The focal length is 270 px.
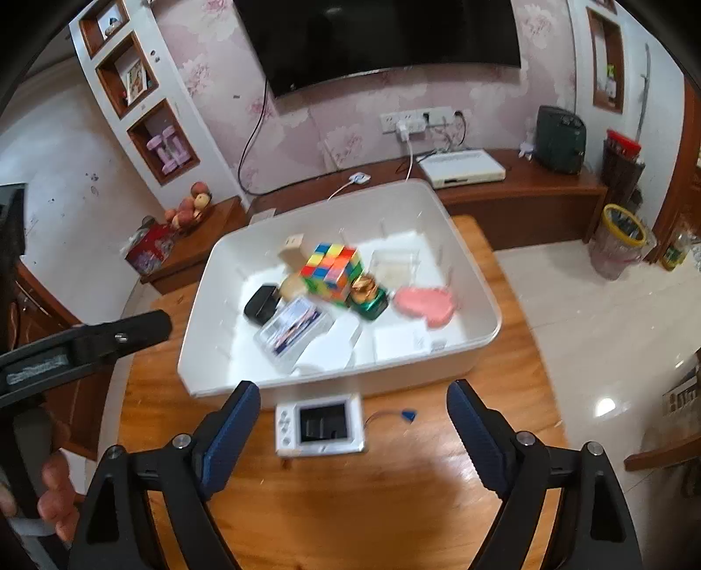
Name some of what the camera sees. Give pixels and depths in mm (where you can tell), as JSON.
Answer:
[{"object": "pink heart-shaped case", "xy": [425, 304], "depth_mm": 287}, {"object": "colour cube", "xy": [332, 272], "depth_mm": 295}, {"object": "cord", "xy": [407, 415]}, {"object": "white bin", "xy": [342, 376], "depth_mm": 198}]

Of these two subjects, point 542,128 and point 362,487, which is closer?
point 362,487

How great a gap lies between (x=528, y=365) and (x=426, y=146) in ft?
3.793

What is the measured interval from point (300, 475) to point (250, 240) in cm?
30.9

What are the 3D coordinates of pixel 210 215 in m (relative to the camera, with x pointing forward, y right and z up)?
(1.030, -0.637, 0.420)

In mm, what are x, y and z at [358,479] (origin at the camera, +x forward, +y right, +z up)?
(217, 4, -158)

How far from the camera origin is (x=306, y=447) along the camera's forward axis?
0.223m

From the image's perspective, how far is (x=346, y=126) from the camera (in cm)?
96.9

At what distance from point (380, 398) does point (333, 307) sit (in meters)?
0.130

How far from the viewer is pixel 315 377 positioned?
197 mm

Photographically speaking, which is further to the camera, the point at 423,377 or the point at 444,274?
the point at 444,274

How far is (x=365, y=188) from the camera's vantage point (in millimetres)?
1002

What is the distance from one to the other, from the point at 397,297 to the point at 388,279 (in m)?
0.042

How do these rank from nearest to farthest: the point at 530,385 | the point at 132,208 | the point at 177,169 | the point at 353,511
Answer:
1. the point at 353,511
2. the point at 530,385
3. the point at 177,169
4. the point at 132,208

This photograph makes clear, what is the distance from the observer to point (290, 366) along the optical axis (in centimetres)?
28.5

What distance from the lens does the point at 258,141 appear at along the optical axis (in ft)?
3.238

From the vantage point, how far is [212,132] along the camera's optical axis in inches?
35.38

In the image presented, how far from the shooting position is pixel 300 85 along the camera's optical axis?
752 millimetres
